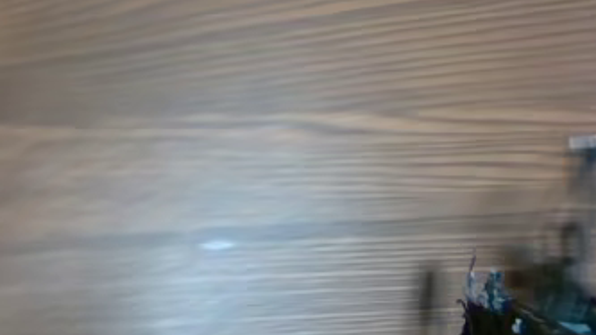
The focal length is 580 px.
The spot at pixel (170, 294): more than 200 mm from the lens or not?
=> yes
How much farther into the scene does the spot at pixel (401, 34) lie than the spot at pixel (192, 94)? Use mm. Tell me briefly.
=> Roughly 59 mm.
What's the distance between the spot at pixel (401, 34) and the spot at pixel (58, 300)? Use mm. Tell me briefly.
=> About 291 mm, straight-line.
How far does the camera sit from the spot at pixel (453, 258)? Use mm. Tell me briefly.
=> Roughly 387 mm from the viewpoint.
The spot at pixel (170, 294) from the spot at pixel (119, 147), distance? Use mm. Answer in a sentence.
=> They're about 93 mm apart.
How far back from the lens is the spot at pixel (63, 149)? Use mm. Tell me briefly.
=> Estimated at 336 mm.
What's the depth to the spot at pixel (58, 300)? Use mm. Tell me briefly.
=> 312 mm, roughly.
Checking: how far is the spot at pixel (119, 147) from my camera right now? Use mm. Tell me briefly.
=> 347 mm.
